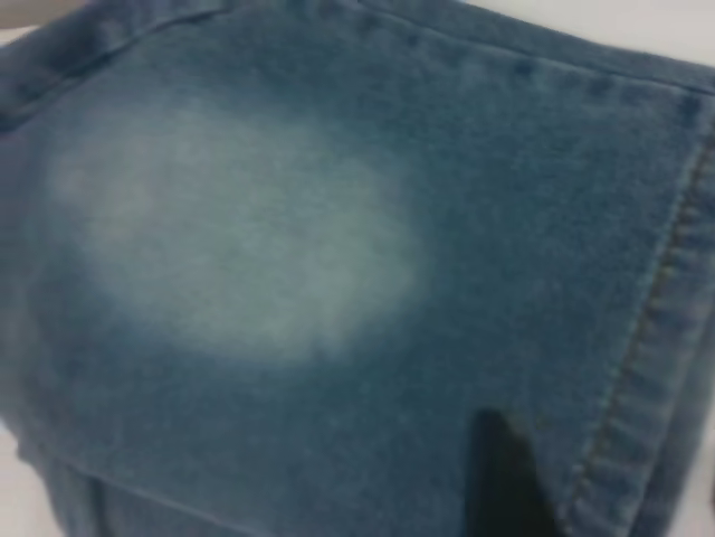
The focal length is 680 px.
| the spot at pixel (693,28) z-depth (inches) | 10 |
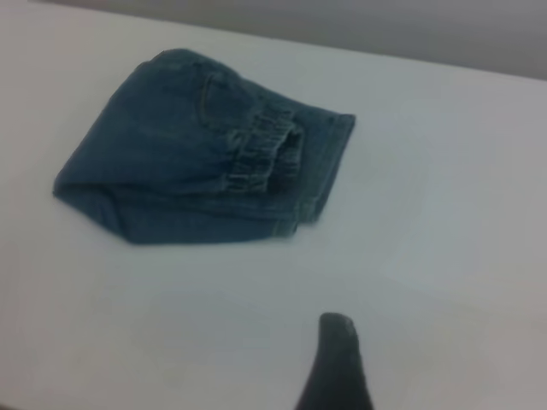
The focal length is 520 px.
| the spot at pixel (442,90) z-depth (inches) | 27 |
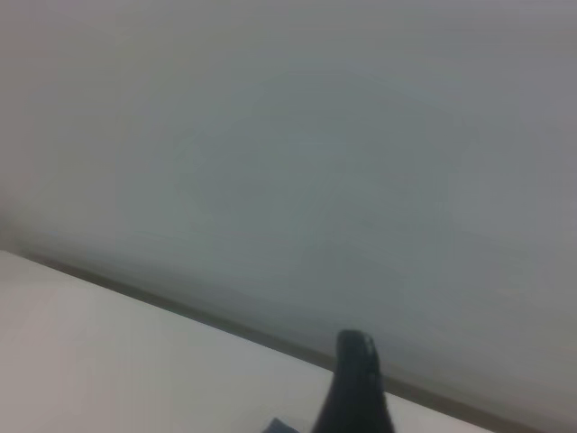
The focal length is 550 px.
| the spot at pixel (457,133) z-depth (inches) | 20 |
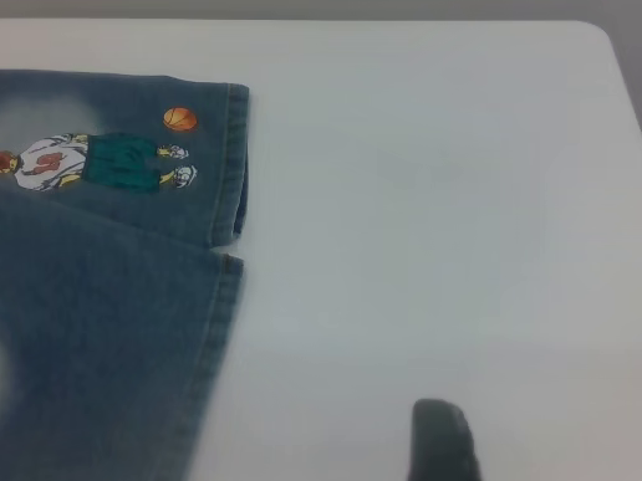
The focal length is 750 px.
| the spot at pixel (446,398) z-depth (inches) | 19 |
